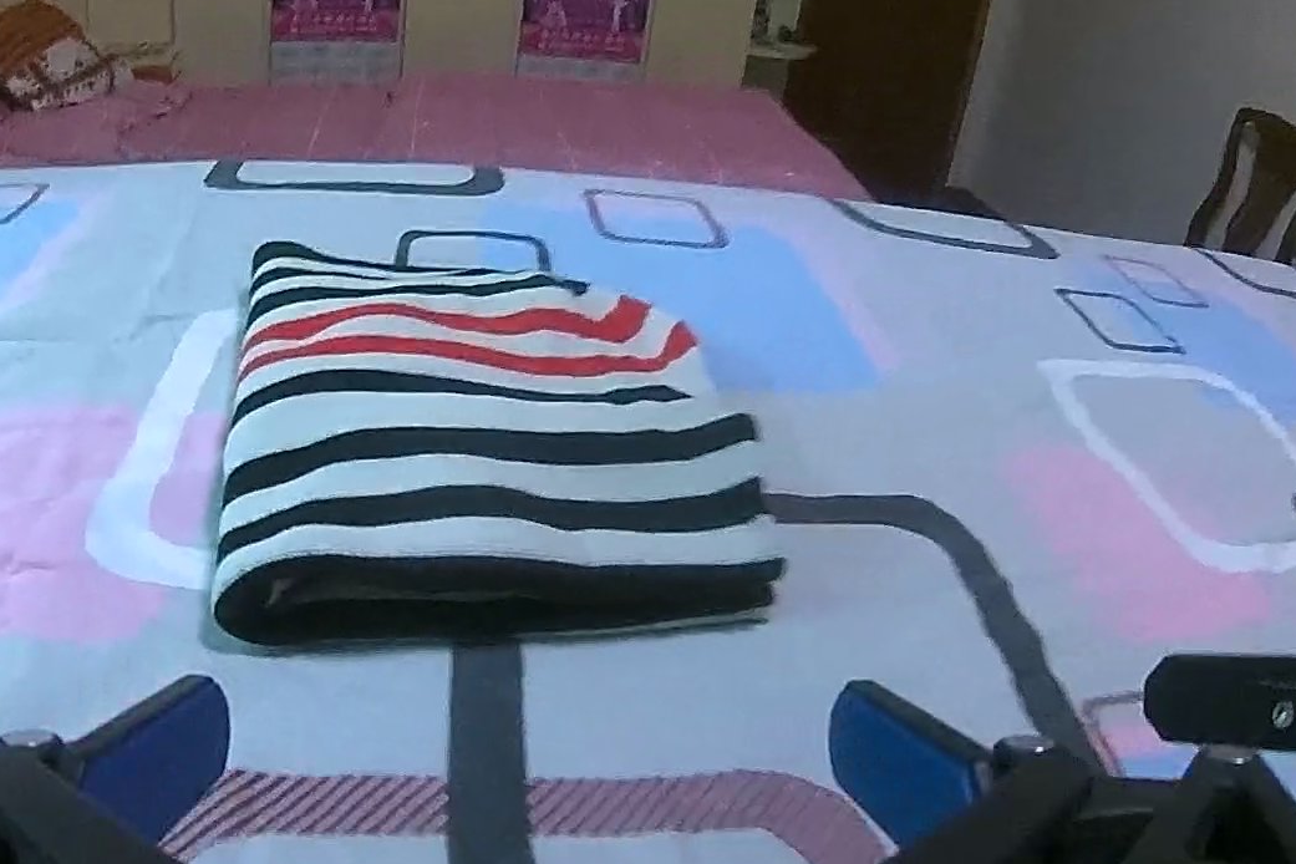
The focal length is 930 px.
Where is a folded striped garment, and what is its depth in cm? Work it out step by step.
Pixel: (482, 445)
Edges: (224, 438), (763, 492)
Size in pixels = sqrt((763 - 224)^2 + (492 - 438)^2) = 542 px
Actual size ≈ 22.2 cm
Depth = focal length * actual size / size in pixels = 930 * 22.2 / 542 = 38.1 cm
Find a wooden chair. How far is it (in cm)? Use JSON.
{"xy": [1260, 183], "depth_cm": 184.8}
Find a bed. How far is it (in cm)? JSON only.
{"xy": [1117, 519], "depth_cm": 46.1}
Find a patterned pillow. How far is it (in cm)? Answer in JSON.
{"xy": [40, 52], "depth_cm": 167.6}
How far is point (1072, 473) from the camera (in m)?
0.496
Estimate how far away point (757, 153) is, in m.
1.763
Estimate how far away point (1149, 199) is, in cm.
231.1
